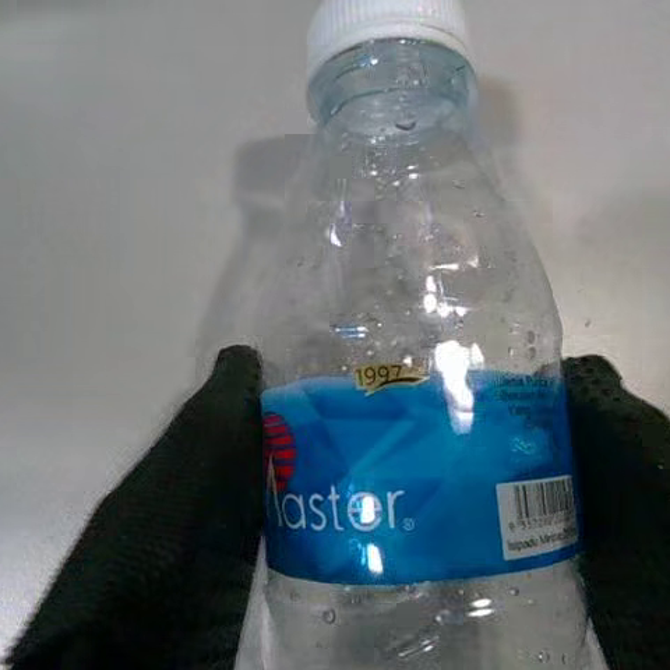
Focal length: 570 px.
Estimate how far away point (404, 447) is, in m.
0.071
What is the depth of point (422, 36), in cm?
8.4
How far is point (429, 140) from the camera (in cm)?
8.7
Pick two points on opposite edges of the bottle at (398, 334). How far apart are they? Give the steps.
Real size: about 4.6 cm
Edges: (259, 337), (560, 332)
Size in pixels = sqrt((560 - 259)^2 + (337 - 332)^2) = 301 px
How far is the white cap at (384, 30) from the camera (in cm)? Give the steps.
Real size: about 2.4 cm
Edges: (308, 40), (464, 20)
Size in pixels = sqrt((464 - 308)^2 + (40 - 20)^2) = 157 px
Distance = focal length * real size / size in pixels = 570 * 2.4 / 157 = 8.7 cm
